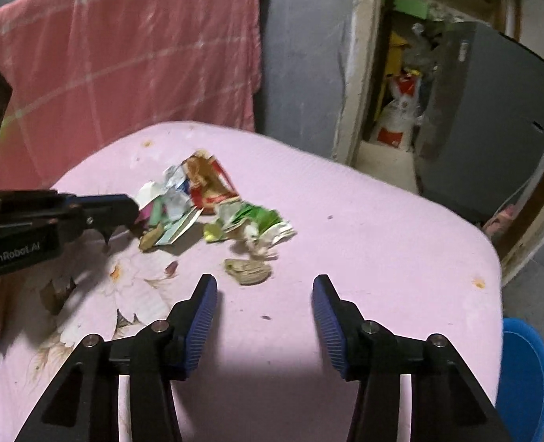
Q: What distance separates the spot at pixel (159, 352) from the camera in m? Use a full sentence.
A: The spot at pixel (159, 352) appears at a camera distance of 0.063 meters.
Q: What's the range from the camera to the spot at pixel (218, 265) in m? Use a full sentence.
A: The distance between the lens and the spot at pixel (218, 265) is 0.147 meters.
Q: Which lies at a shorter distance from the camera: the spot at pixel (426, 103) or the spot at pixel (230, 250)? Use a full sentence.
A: Of the two, the spot at pixel (426, 103) and the spot at pixel (230, 250), the one nearest the camera is the spot at pixel (230, 250).
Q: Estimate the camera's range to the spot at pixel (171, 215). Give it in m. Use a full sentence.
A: The spot at pixel (171, 215) has a depth from the camera of 0.155 meters.
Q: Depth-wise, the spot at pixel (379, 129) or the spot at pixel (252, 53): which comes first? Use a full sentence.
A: Comparing the spot at pixel (379, 129) with the spot at pixel (252, 53), the nearer to the camera is the spot at pixel (252, 53).
